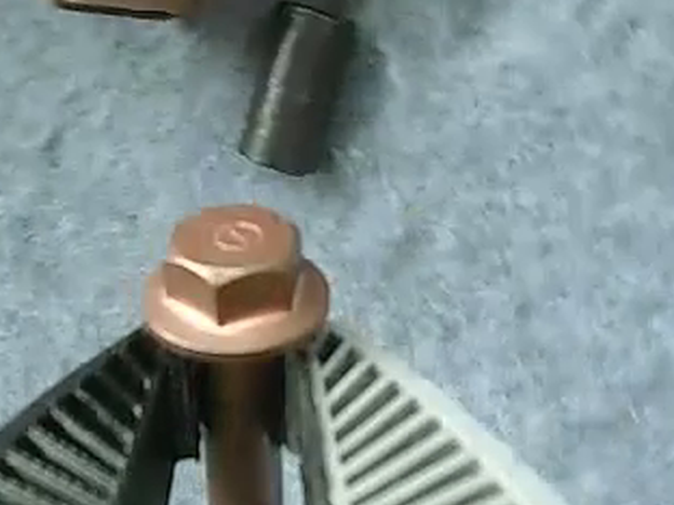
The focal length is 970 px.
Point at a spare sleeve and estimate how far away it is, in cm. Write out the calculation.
Position in the image: (301, 83)
Opposite edges: (276, 171), (318, 6)
Size in pixels = √((318 - 276)² + (171 - 6)²) = 170 px
Physical size ≈ 3.5 cm
Distance = focal length × physical size / size in pixels = 970 × 3.5 / 170 = 20.0 cm
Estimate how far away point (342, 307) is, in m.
0.22
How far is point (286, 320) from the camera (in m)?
0.10
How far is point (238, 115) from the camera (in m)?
0.23
